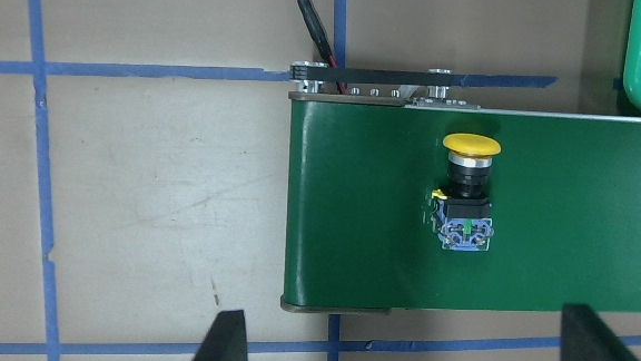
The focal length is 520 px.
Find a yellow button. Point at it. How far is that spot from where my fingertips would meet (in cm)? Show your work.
Where the fingertips would meet: at (399, 318), depth ≈ 16.0 cm
Yellow button: at (469, 145), depth ≈ 36.0 cm
Ahead = object depth - fingertip depth = 36.0 - 16.0 = 20.0 cm
Right of the fingertips ≈ 6.4 cm
Down from the fingertips ≈ -4.9 cm
Straight-line distance = sqrt(ahead^2 + right^2 + down^2) = sqrt(20.0^2 + 6.4^2 + (-4.9)^2) = 21.6 cm
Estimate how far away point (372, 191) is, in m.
0.367
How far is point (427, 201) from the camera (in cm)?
37.2
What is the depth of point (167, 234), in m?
0.435
